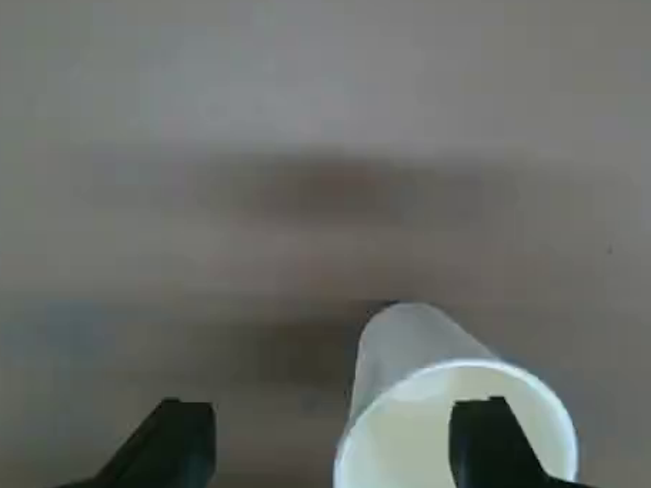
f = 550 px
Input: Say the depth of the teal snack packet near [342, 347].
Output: Not in view
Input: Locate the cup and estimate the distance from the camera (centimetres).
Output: [403, 474], 21.3 cm
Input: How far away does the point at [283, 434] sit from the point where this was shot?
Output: 28.7 cm
